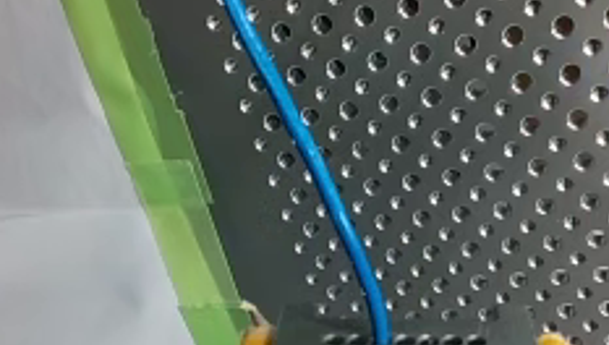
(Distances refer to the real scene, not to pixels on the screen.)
Question: What is the distance between the point at x=71, y=312 and the point at x=176, y=181, measured point to point?
Answer: ~144 mm

Question: Please compute the straight-line distance between the point at x=1, y=71 and the point at x=401, y=16.
Answer: ~220 mm

Question: Depth to the point at x=401, y=16, please.
Answer: ~333 mm

Question: Quick one: depth of the point at x=445, y=90?
Answer: ~341 mm

